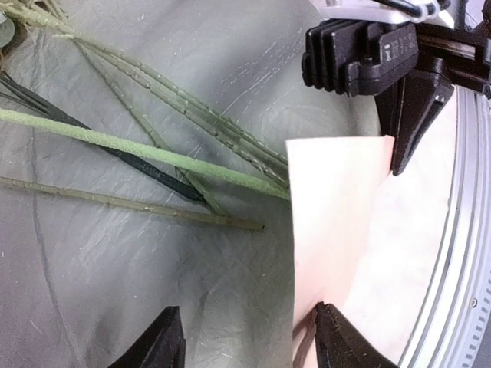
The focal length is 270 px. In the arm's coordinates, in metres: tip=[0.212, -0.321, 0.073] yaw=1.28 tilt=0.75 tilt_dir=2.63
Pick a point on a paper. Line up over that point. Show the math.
Paper: at (336, 172)
Where the gripper would land: (227, 296)
Error right in the image ~ 0.029 m
Error up in the image ~ 0.052 m
Image right, in the arm's axes = (cos(yaw), sin(yaw)) = (cos(1.28), sin(1.28)) = (0.287, 0.958)
Image up, in the arm's axes = (-sin(yaw), cos(yaw)) = (-0.958, 0.287)
Move = error right * image right + error up * image up = 0.029 * (0.287, 0.958) + 0.052 * (-0.958, 0.287) = (-0.041, 0.043) m
New position = tip + move = (0.212, -0.321) + (-0.041, 0.043) = (0.171, -0.278) m
Length of the move = sqrt((-0.041)**2 + 0.043**2) = 0.059 m
Already lined up (within 0.02 m)? 0.059 >= 0.02, so no
